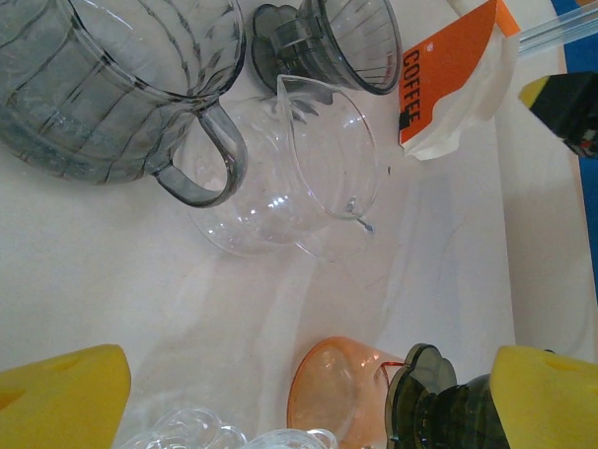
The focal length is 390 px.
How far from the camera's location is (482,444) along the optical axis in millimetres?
198

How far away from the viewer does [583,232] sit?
2.293 feet

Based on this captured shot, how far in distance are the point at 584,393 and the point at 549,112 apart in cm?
38.9

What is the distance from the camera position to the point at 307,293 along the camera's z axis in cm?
31.9

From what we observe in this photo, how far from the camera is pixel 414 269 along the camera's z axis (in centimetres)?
45.6

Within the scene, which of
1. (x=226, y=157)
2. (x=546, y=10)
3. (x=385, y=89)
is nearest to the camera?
(x=226, y=157)

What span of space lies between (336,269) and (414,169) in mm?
209

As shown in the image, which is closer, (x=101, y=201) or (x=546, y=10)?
(x=101, y=201)

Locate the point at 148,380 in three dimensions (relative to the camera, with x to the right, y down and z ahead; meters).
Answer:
(-0.084, 0.087, 0.217)

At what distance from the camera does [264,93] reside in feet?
1.011

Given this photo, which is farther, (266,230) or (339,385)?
(339,385)

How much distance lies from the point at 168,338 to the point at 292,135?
0.455 feet

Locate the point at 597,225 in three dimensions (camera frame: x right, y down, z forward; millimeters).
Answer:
(540, 2, 686)

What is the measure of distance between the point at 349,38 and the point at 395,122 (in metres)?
0.165

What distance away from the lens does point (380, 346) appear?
15.17 inches

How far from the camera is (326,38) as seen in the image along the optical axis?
246mm

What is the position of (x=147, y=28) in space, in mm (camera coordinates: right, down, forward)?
(-90, -116, 228)

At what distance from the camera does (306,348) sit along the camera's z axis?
0.310 metres

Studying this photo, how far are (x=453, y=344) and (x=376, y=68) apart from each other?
0.375 meters

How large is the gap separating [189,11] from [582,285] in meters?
0.788

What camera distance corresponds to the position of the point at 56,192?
0.195 metres

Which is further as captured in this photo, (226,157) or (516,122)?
(516,122)

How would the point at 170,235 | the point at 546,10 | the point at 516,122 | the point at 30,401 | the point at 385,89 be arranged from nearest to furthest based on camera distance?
the point at 30,401 → the point at 170,235 → the point at 385,89 → the point at 546,10 → the point at 516,122
